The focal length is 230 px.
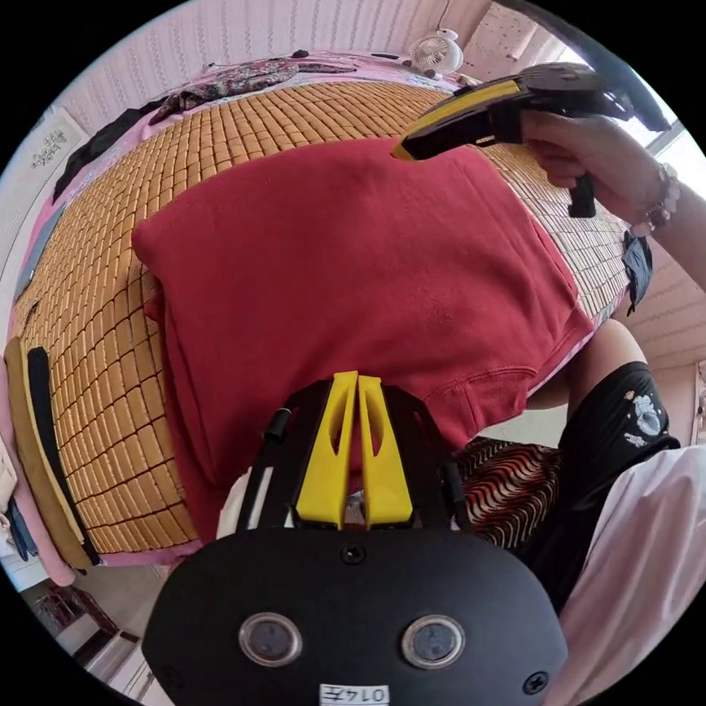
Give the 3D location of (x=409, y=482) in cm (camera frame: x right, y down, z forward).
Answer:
(1.8, 4.2, 6.5)

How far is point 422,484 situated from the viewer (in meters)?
0.064

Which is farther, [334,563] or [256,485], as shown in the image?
[256,485]

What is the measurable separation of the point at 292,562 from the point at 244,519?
0.023 meters

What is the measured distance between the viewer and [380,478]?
0.221ft

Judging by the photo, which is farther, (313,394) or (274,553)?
(313,394)

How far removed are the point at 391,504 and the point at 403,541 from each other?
0.051 ft

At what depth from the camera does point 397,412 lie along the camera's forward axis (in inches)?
3.77

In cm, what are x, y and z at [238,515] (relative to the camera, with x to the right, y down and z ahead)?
(-3.6, 4.9, 5.5)

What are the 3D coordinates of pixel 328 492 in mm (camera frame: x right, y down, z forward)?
(-8, 43, 63)

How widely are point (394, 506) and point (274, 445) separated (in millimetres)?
48

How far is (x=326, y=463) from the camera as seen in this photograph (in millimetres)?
73

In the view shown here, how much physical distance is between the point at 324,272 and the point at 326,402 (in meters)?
0.097

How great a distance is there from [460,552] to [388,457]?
4.1 cm

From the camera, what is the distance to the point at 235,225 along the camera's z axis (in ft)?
0.503

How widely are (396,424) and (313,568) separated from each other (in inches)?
2.44

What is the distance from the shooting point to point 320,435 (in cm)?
8.4

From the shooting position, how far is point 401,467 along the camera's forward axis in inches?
2.79

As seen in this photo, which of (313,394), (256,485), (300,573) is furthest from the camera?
(313,394)

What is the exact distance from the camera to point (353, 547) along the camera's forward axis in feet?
0.143

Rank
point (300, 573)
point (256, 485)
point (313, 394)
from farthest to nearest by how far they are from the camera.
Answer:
point (313, 394)
point (256, 485)
point (300, 573)

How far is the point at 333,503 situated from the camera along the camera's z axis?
5.9cm

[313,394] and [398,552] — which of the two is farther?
[313,394]
